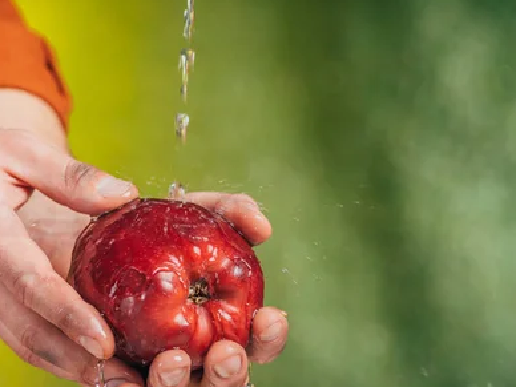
Measured across, the red apple at x=168, y=278 comes to 3.1 inches.
Measured from the camera, the red apple at x=168, y=278 is 18.7 inches away.
